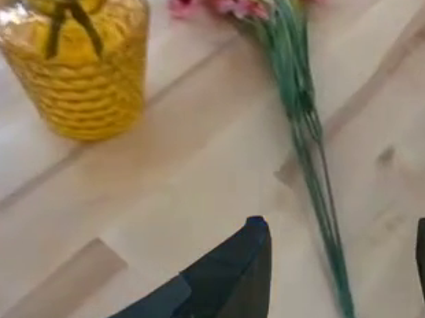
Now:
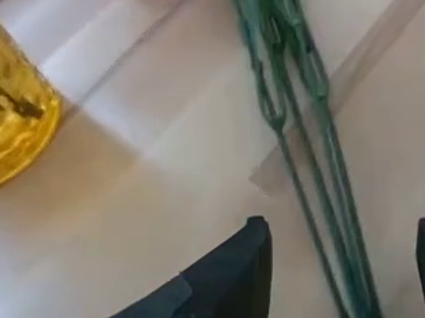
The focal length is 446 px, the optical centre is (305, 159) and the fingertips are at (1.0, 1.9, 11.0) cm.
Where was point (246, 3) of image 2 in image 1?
[280, 68]
